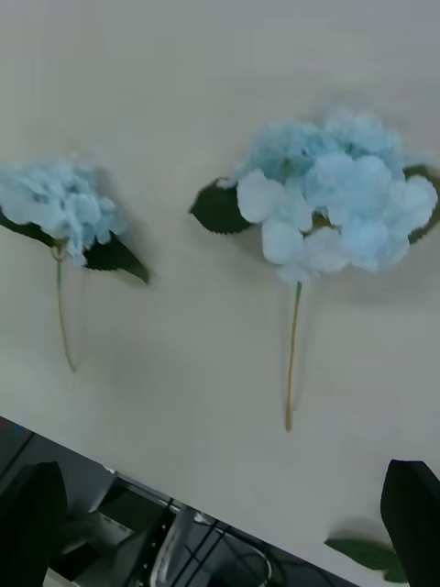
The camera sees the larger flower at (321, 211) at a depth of 9.2 inches.
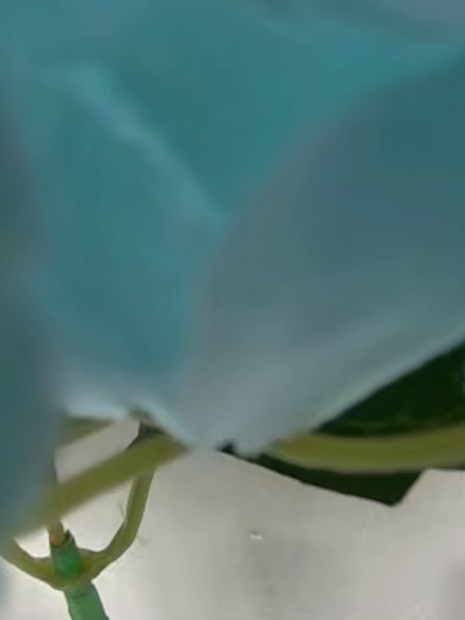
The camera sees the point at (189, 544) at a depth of 5.2 inches.
